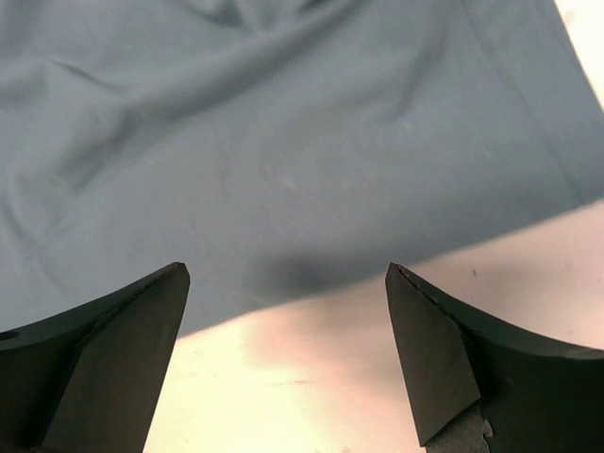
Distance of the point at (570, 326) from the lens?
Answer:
The point at (570, 326) sits about 17.7 cm away.
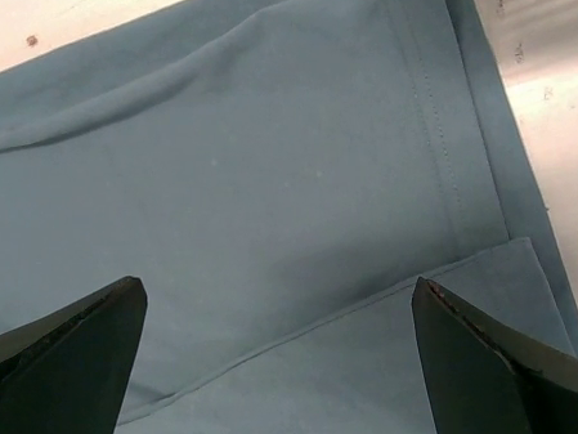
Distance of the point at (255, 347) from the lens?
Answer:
The point at (255, 347) sits about 26.3 cm away.
